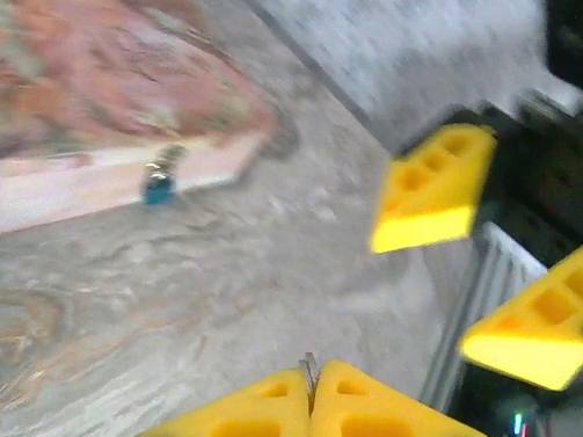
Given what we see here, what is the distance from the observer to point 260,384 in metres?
0.082

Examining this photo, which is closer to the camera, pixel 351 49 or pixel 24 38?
pixel 24 38

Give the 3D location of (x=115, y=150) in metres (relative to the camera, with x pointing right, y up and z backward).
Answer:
(-0.120, 0.046, -0.312)

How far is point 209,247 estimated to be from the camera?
1.376ft

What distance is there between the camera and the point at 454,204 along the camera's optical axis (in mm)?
181

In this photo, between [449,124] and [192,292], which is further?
[192,292]

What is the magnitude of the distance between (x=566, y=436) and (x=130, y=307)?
22.01 inches

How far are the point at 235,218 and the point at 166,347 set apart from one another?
154 millimetres

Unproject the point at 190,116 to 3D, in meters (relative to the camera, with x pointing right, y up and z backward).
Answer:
(-0.082, 0.083, -0.373)

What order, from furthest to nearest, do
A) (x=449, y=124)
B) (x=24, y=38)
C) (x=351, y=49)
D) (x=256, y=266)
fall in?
(x=351, y=49) → (x=256, y=266) → (x=24, y=38) → (x=449, y=124)

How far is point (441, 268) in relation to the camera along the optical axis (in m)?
0.617

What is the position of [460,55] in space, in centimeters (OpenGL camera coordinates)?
(25.0, 24.2, -66.6)

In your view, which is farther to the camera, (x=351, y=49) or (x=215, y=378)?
(x=351, y=49)

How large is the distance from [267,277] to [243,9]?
1.542ft

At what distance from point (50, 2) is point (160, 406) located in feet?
1.038

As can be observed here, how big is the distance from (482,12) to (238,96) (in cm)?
41.7

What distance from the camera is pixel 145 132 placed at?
1.102ft

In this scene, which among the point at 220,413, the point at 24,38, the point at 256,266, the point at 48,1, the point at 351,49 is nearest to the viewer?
the point at 220,413

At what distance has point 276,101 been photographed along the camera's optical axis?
0.616m

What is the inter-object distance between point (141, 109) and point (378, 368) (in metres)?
0.325

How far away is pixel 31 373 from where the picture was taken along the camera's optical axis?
0.942 feet

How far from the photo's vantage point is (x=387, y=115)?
761 mm

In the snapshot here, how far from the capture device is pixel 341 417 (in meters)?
0.070
